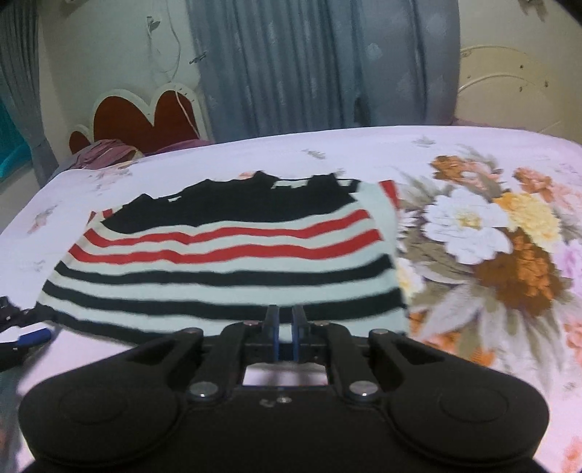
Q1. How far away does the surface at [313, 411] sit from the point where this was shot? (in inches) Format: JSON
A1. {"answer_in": 2.0}

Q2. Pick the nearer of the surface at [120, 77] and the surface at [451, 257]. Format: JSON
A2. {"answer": "surface at [451, 257]"}

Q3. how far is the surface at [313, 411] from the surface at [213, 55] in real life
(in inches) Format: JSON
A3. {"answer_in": 69.6}

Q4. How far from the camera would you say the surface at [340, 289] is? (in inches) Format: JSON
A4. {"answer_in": 8.7}

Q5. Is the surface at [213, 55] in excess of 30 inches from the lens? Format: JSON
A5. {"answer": true}

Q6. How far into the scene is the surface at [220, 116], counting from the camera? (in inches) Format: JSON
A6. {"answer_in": 59.6}

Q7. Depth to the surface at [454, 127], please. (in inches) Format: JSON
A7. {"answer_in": 20.3}

